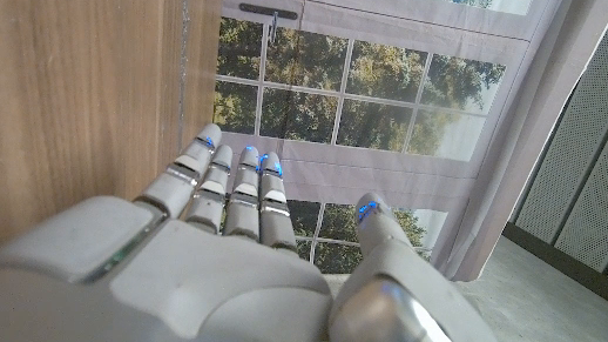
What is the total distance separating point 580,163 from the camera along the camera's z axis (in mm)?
1225

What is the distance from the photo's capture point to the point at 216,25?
1.672ft

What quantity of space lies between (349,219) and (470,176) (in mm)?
352

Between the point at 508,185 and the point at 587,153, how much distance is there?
782 mm

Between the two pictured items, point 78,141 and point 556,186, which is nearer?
point 78,141

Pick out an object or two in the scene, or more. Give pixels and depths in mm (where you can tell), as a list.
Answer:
- window panes [377,60]
- desk [35,94]: 118 mm

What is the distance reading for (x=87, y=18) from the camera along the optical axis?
14.9 cm

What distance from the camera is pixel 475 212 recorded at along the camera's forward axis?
0.792 meters

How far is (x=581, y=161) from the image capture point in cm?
122.2

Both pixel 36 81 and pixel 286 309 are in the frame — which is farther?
pixel 36 81

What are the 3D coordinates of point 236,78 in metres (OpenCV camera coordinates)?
(-0.155, -0.195, 0.590)

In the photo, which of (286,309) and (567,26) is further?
(567,26)

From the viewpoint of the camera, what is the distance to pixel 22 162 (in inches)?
4.55

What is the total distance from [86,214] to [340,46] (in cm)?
62.4

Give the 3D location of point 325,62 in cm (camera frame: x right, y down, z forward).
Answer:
(4.8, -22.9, 61.2)

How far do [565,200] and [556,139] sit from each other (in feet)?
0.859

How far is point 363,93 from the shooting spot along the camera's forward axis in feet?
2.122

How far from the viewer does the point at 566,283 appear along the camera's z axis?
1.134 metres
